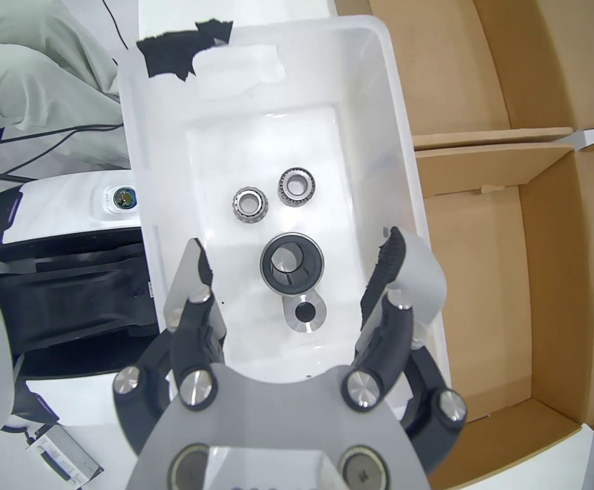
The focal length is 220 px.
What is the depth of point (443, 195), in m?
0.247
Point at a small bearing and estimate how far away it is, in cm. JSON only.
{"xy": [250, 203], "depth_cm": 23.8}
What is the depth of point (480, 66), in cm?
25.2
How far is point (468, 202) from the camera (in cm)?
24.9
